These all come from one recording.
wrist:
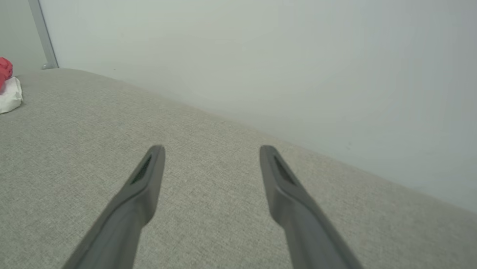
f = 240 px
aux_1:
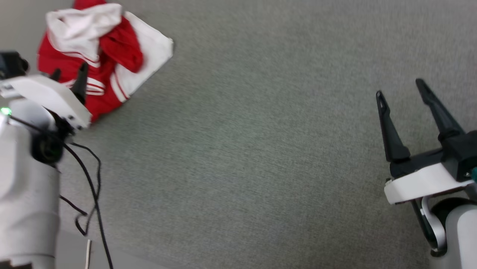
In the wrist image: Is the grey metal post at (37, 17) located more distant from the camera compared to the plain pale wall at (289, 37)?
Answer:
Yes
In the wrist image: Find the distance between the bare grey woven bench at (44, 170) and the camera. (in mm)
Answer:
216 millimeters
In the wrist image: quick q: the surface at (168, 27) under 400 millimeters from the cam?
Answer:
No
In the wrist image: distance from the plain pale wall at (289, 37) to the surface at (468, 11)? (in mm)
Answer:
224 millimeters
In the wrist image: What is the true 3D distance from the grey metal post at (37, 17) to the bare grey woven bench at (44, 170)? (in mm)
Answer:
805 millimeters
